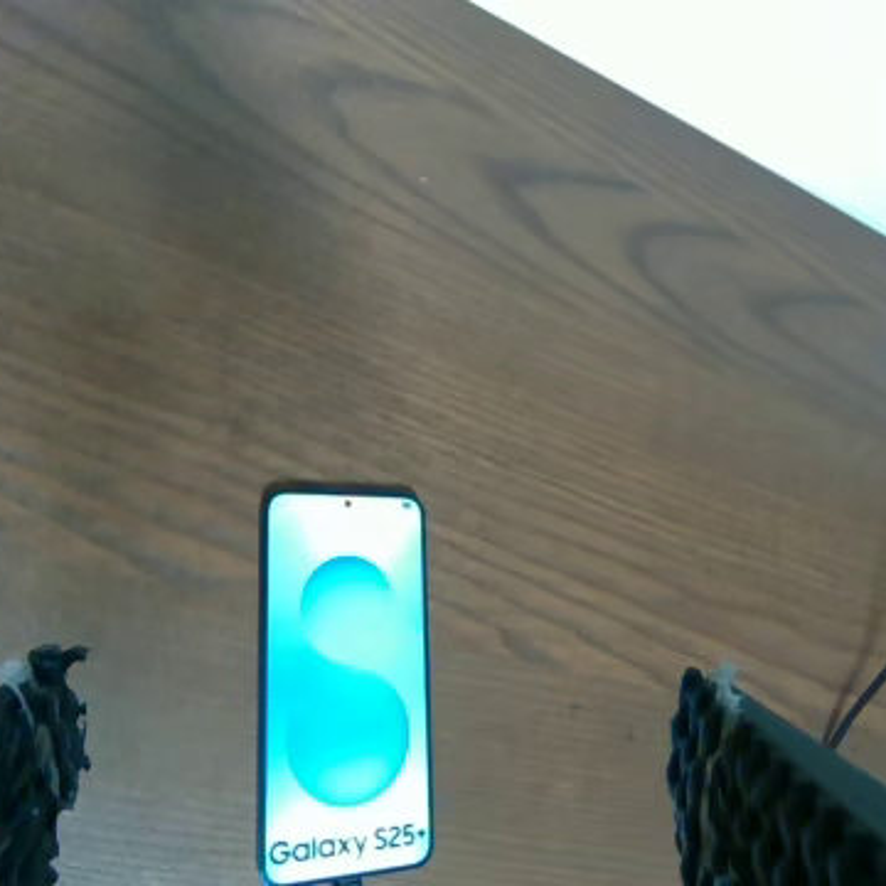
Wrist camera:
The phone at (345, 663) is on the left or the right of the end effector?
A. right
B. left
B.
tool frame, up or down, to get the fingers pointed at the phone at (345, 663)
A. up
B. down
B.
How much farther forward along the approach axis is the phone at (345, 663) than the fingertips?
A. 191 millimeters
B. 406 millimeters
A.
